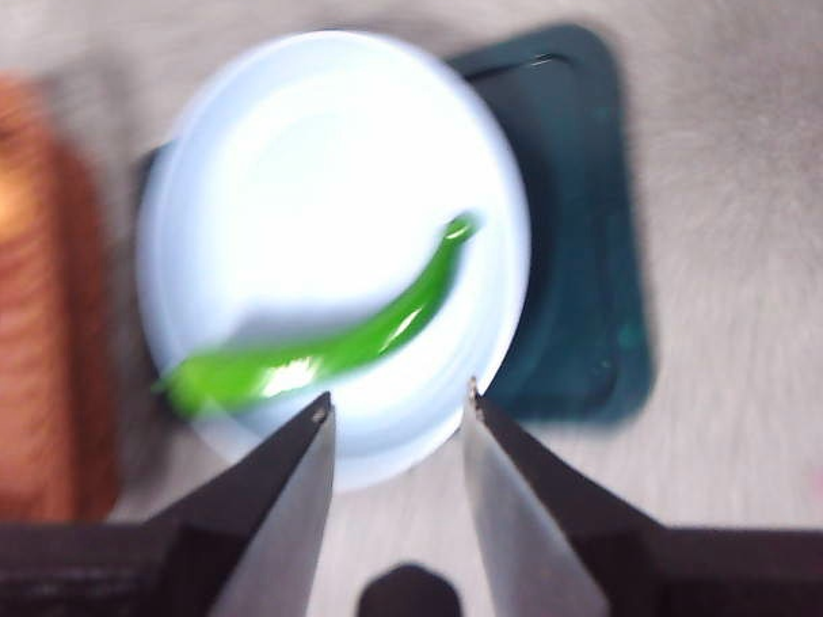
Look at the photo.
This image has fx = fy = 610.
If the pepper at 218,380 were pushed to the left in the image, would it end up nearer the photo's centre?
No.
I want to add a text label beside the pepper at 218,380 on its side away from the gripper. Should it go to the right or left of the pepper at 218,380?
Left.
